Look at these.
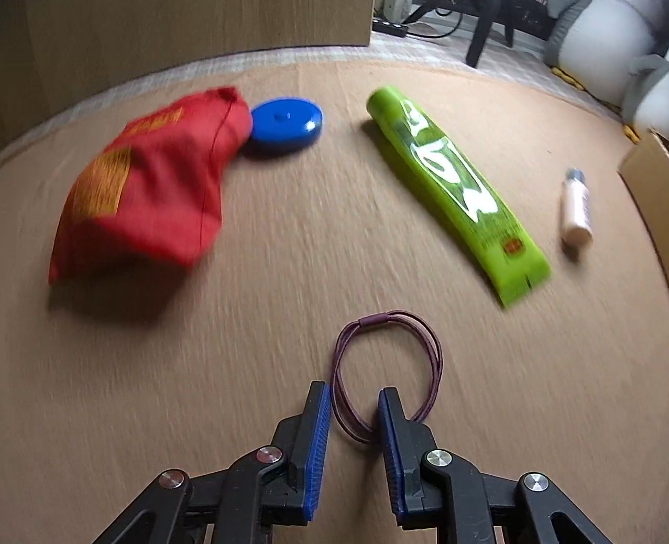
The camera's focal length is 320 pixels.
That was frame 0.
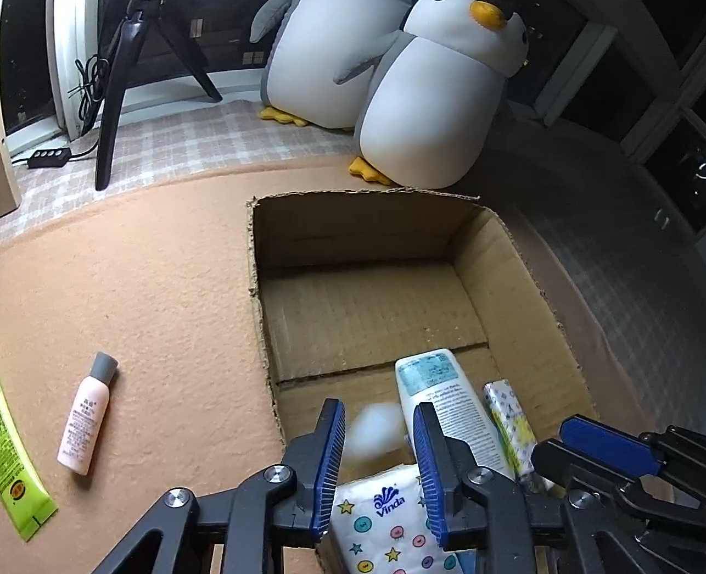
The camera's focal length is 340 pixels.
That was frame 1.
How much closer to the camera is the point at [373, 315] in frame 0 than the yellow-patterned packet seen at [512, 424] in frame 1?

4.8 centimetres

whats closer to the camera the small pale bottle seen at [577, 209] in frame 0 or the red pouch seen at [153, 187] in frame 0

The red pouch

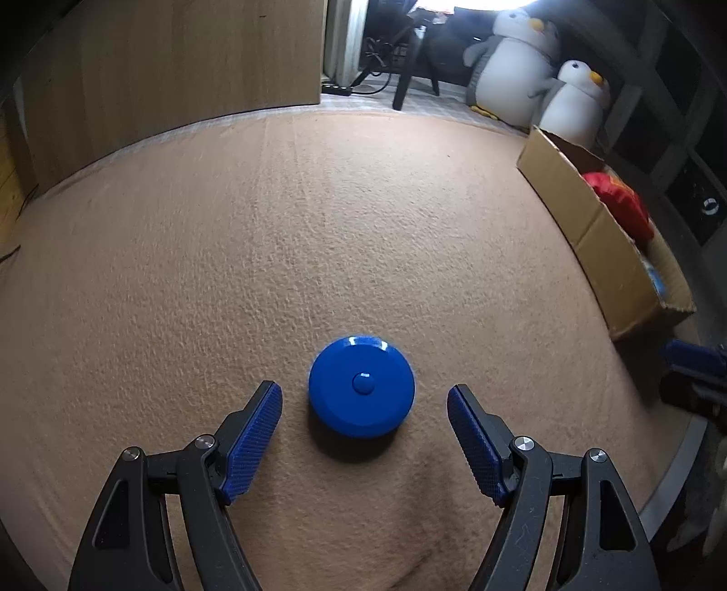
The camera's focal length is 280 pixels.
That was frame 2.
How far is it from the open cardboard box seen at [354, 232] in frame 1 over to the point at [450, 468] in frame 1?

17.1 centimetres

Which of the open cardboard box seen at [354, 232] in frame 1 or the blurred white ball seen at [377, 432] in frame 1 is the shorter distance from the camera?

The blurred white ball

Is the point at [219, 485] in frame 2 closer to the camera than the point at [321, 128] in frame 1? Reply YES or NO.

YES

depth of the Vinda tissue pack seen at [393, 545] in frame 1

11.9 centimetres

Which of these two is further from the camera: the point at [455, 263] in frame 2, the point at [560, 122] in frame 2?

The point at [560, 122] in frame 2

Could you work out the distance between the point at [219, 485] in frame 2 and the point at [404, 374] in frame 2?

9.0 centimetres

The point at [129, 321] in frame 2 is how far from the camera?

13.5 centimetres

